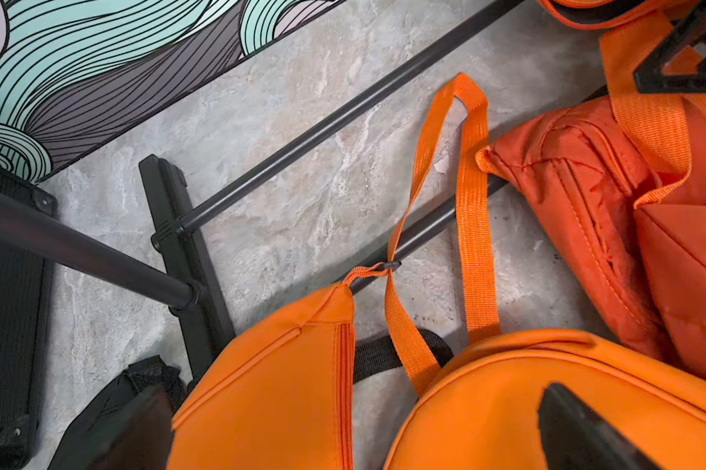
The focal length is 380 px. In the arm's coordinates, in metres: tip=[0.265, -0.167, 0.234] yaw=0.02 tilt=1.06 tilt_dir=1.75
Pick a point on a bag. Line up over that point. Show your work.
Bag: at (264, 420)
Where the gripper would land: (430, 423)
Error right in the picture ≈ -0.112 m
Error up in the picture ≈ 0.002 m
Picture right, in the arm's axes = (cos(yaw), sin(yaw)) = (cos(0.02), sin(0.02)) = (1.000, 0.020)
Picture up, in the arm's axes = (-sin(yaw), cos(yaw)) = (-0.020, 1.000)
Move = error right × picture right + error up × picture up = -0.112 × (1.000, 0.020) + 0.002 × (-0.020, 1.000) = (-0.112, 0.000) m
Goal = tip + move = (0.265, -0.167) + (-0.112, 0.000) = (0.153, -0.167) m
Length of the move = √((-0.112)² + 0.000²) = 0.112 m
Lined up already (within 0.02 m)? 0.112 ≥ 0.02, so no
